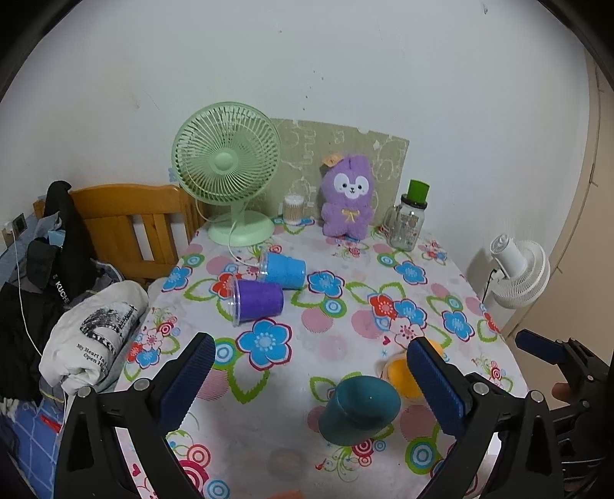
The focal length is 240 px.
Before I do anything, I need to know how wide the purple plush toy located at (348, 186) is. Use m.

0.125

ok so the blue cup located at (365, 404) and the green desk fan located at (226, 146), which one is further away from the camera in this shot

green desk fan

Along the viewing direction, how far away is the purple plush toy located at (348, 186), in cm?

56.4

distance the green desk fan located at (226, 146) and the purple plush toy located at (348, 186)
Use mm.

317

